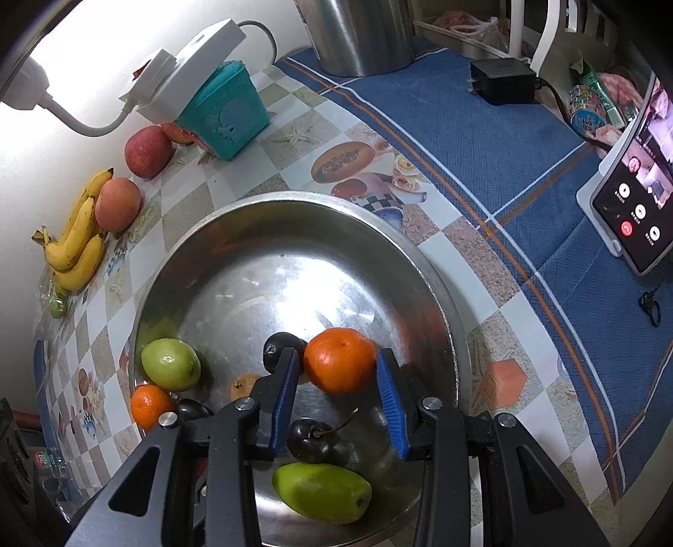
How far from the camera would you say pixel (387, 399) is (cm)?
Its depth is about 9.2 cm.

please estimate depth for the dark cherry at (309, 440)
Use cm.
Approximately 12.3 cm.

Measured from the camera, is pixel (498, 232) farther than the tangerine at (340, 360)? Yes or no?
yes

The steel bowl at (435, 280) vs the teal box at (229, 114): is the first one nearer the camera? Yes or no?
yes

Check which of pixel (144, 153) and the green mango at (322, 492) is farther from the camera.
Pixel (144, 153), it's more distant.

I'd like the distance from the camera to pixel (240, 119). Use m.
0.201 m, roughly.

